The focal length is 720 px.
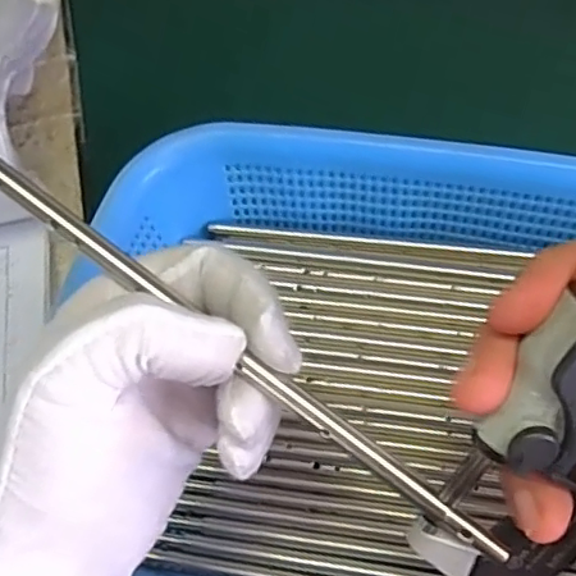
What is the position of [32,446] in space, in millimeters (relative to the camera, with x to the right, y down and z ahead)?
(-63, 39, 182)

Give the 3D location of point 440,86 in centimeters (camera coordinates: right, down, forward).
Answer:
(16.9, -21.9, 78.0)

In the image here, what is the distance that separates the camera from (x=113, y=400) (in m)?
0.188

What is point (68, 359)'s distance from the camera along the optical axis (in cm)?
17.8

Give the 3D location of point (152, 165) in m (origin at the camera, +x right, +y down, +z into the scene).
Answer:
(-0.058, -0.053, 0.323)

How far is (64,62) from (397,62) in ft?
1.334

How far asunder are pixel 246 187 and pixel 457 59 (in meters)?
0.502

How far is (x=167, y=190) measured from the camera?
332 mm

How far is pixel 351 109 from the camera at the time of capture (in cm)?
77.0

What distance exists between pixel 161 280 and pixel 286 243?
144 mm

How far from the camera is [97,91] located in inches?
24.22

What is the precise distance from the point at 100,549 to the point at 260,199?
0.197 m

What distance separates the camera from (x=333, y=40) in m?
0.726

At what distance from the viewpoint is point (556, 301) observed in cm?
16.6

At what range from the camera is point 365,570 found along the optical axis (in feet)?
0.956

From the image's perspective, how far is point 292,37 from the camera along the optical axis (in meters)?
0.710

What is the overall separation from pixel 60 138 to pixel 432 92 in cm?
47.5

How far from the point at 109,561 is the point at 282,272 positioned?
0.167 meters
